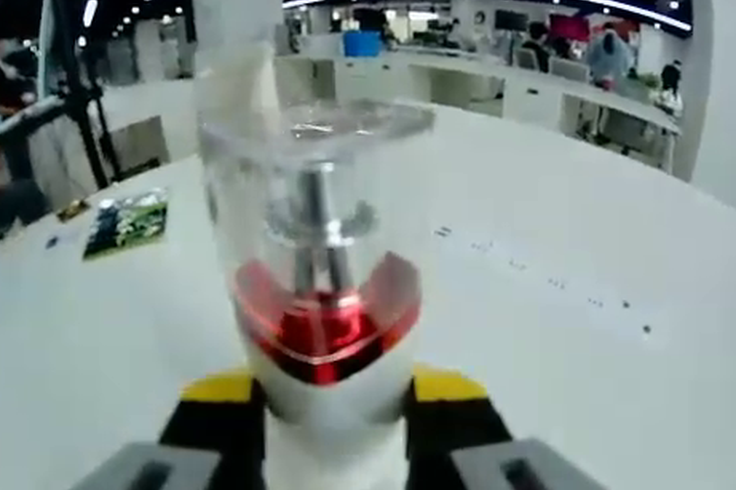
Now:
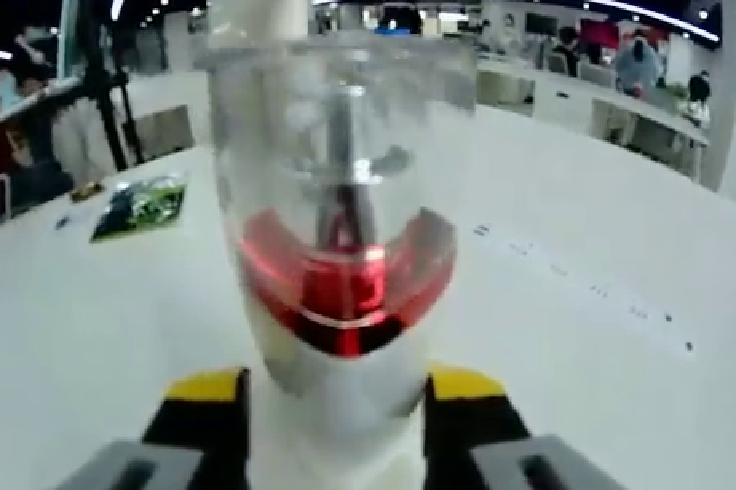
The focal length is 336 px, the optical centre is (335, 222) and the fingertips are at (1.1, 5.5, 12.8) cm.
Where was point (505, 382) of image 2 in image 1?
[484, 383]
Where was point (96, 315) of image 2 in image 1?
[94, 332]
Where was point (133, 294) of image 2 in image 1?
[128, 310]
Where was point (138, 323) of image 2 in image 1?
[135, 337]
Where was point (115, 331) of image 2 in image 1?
[115, 346]
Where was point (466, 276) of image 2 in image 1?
[437, 292]
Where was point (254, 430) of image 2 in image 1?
[268, 431]
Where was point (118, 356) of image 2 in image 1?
[120, 369]
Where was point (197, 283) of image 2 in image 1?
[188, 296]
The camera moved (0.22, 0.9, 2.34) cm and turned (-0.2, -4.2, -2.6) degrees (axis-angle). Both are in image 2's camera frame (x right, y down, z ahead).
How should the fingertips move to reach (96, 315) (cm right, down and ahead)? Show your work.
Same point in image 1: (94, 332)
Lens distortion: too large to triangulate
Estimated depth: about 24.7 cm
Right of the camera: about -22.4 cm
Down from the camera: about 8.7 cm
Offset = (right, down, depth) - fingertips = (-22.4, 8.7, 24.7) - (1.1, 5.5, 12.8) = (-23.5, 3.2, 11.9) cm
Between the fingers? no
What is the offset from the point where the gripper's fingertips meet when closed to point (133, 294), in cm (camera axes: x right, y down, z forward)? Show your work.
Same point in image 1: (128, 310)
Lens distortion: too large to triangulate
Estimated depth: about 27.8 cm
Right of the camera: about -19.7 cm
Down from the camera: about 7.0 cm
Offset = (right, down, depth) - fingertips = (-19.7, 7.0, 27.8) - (1.1, 5.5, 12.8) = (-20.8, 1.5, 15.0) cm
Between the fingers? no
